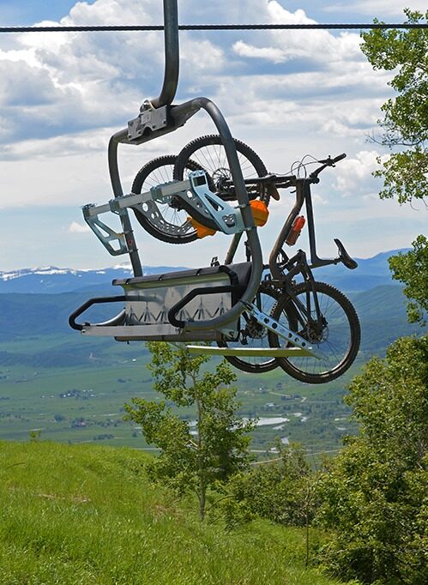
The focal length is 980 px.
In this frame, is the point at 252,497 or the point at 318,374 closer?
the point at 318,374

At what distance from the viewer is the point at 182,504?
34969mm

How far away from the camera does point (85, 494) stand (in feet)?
71.3

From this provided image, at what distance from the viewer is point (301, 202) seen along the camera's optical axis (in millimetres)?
6348

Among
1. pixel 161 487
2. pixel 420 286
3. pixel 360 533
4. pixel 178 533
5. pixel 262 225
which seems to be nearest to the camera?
pixel 262 225

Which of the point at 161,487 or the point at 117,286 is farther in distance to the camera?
the point at 161,487

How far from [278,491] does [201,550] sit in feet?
94.6

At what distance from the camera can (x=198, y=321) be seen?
5727mm

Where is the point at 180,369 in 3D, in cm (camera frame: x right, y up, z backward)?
(-120, -274, -3509)

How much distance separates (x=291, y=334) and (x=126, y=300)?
1.32 meters

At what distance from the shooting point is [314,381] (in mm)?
6371

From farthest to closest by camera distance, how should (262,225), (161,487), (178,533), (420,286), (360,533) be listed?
(161,487), (360,533), (420,286), (178,533), (262,225)

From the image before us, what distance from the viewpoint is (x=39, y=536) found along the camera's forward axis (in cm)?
1135

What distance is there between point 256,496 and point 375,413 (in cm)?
875

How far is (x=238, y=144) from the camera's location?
20.8 feet

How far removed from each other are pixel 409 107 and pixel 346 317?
17.4 meters

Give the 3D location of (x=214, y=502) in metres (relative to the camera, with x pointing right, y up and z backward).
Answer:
(0.00, -8.10, -37.91)

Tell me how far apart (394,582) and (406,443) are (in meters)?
4.03

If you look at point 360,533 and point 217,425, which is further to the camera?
point 217,425

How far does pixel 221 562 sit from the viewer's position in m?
13.6

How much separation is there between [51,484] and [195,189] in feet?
58.4

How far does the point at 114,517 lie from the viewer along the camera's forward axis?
537 inches

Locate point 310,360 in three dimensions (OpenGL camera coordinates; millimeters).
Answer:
(636, -452, -6500)
